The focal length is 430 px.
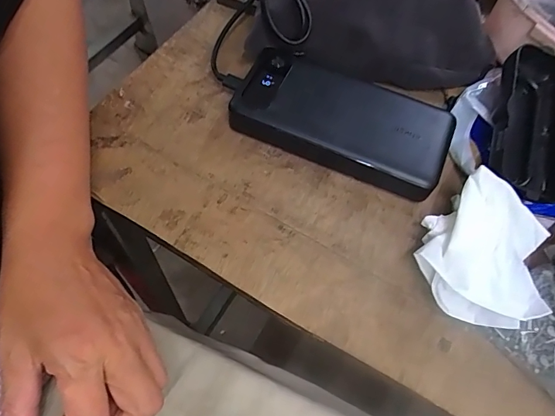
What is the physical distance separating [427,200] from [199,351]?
190mm

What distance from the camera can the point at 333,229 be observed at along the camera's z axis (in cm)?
29.1

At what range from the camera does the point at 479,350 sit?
0.262m

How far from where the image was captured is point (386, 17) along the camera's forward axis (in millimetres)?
321

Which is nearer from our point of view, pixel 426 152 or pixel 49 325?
pixel 49 325

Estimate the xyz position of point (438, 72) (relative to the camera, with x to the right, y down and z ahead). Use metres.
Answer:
(0.127, -0.108, 0.340)

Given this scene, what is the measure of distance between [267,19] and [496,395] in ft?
0.957

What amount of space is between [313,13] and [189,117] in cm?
12.0

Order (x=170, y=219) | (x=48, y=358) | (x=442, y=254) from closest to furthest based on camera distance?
(x=48, y=358), (x=442, y=254), (x=170, y=219)

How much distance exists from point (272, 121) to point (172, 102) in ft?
0.285

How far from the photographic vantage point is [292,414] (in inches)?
10.39

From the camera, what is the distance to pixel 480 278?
0.242 m

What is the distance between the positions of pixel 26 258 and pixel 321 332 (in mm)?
173

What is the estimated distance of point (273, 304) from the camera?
0.265 metres

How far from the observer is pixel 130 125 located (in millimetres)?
316

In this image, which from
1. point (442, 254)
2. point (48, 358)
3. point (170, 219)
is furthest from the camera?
point (170, 219)

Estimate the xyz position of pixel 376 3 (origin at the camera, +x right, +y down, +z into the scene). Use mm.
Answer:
(72, -150, 314)

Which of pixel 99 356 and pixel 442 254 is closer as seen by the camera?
pixel 99 356

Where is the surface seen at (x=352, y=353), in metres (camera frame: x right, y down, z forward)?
(0.046, 0.088, 0.256)

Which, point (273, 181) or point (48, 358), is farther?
point (273, 181)

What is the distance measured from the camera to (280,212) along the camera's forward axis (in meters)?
0.293

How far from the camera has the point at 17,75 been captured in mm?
248

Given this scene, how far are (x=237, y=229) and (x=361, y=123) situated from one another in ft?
0.378
